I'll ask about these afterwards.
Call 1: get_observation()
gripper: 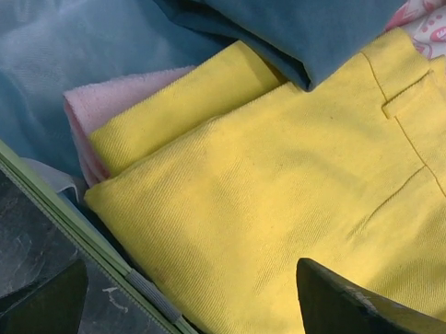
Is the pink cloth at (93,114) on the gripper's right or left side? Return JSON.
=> {"result": "left"}
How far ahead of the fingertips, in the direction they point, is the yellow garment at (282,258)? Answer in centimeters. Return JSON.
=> {"result_cm": 4.4}
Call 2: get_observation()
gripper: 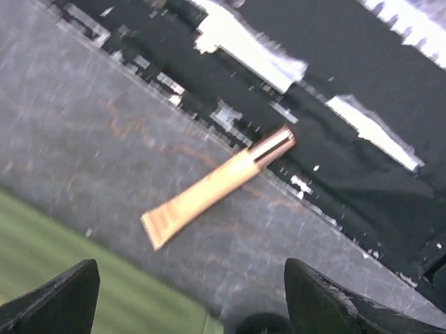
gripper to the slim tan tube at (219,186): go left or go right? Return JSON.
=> {"result": "right"}
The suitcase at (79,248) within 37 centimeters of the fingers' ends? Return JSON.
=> {"result": true}
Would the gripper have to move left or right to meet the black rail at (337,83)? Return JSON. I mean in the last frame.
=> {"result": "right"}
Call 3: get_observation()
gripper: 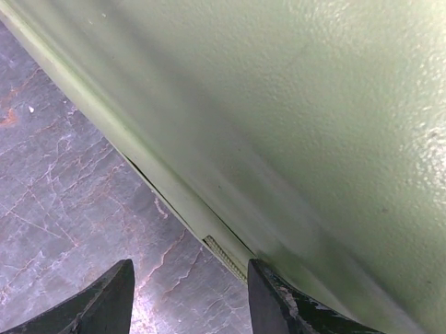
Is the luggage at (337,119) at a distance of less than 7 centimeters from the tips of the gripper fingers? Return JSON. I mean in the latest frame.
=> {"result": false}
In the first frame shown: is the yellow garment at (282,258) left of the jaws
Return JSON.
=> {"result": false}
